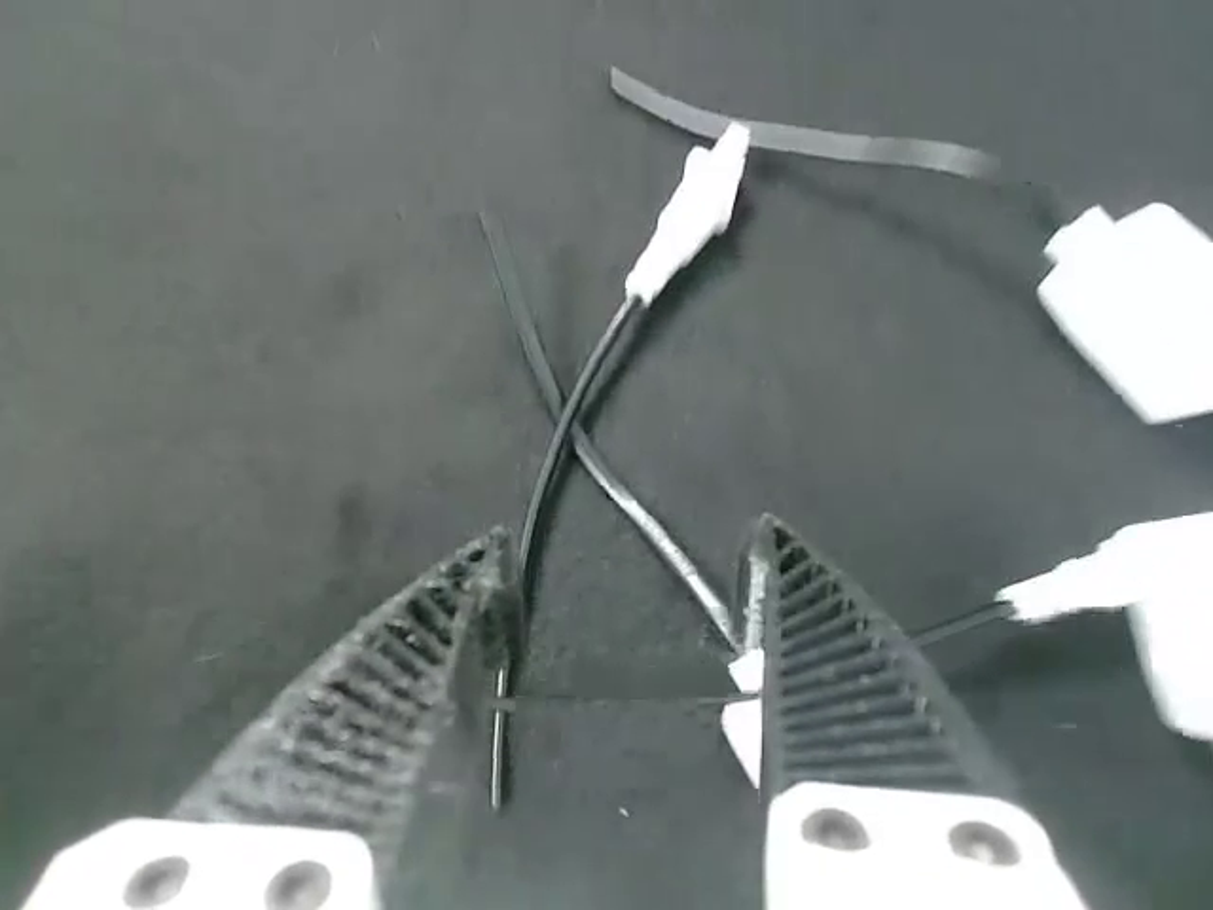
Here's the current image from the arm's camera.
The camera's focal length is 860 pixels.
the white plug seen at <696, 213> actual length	5 cm
